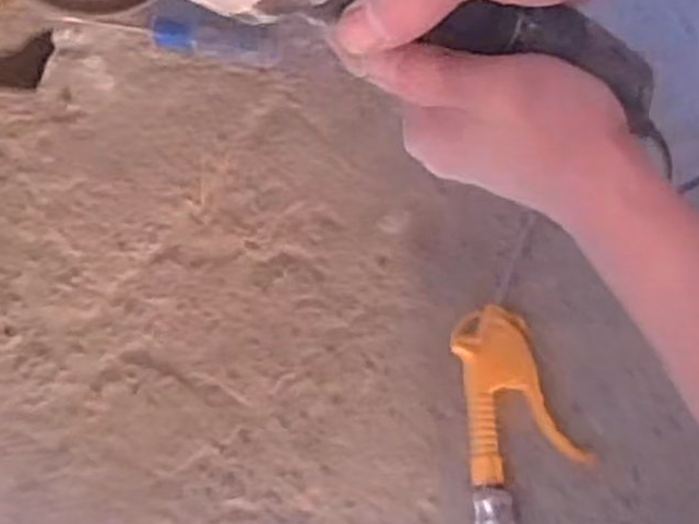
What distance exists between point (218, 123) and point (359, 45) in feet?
1.279

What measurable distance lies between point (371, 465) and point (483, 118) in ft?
1.005

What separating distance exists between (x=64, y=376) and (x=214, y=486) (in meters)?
0.130

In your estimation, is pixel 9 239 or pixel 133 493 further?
pixel 9 239

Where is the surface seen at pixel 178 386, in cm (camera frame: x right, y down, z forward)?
(-11.7, 8.6, 59.1)

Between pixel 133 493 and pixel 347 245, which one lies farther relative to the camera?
pixel 347 245

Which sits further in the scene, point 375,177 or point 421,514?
point 375,177

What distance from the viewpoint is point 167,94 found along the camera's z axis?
2.248 feet

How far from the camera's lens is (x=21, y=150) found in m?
0.658

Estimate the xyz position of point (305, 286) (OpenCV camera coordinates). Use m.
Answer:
(-0.032, 0.018, 0.625)

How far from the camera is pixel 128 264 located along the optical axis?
24.69 inches

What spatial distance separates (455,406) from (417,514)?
0.079 meters

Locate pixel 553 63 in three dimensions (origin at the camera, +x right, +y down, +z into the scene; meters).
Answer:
(0.081, -0.078, 0.342)

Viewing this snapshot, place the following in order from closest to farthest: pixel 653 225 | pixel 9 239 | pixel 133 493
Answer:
pixel 653 225 → pixel 133 493 → pixel 9 239

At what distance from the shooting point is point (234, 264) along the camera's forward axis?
24.79 inches

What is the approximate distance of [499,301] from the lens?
2.054ft

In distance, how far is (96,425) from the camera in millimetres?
578

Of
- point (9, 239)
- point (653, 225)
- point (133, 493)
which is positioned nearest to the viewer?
point (653, 225)

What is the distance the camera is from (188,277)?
62.5 cm

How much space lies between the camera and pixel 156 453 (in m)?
0.571

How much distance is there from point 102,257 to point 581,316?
35.3cm

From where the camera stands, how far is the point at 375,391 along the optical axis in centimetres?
59.3

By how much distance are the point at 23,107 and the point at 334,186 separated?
0.246m
